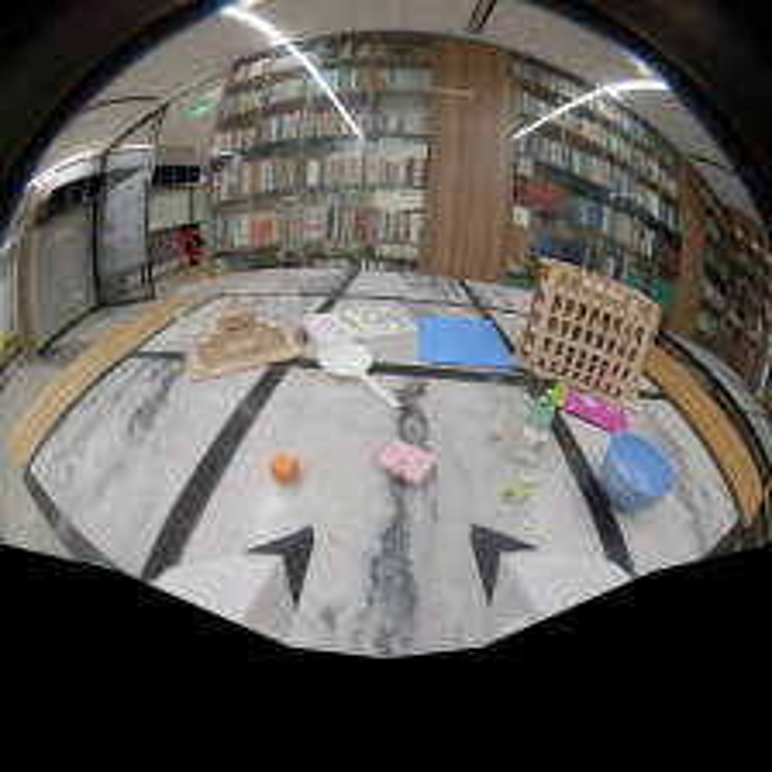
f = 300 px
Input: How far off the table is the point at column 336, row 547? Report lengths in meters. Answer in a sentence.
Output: Its height is 0.000 metres.
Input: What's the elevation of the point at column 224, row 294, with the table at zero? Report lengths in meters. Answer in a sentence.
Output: It's 0.160 metres up.
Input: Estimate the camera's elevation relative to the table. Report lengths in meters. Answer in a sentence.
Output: It's 0.308 metres up.
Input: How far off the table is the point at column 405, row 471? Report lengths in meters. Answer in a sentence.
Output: Its height is 0.019 metres.
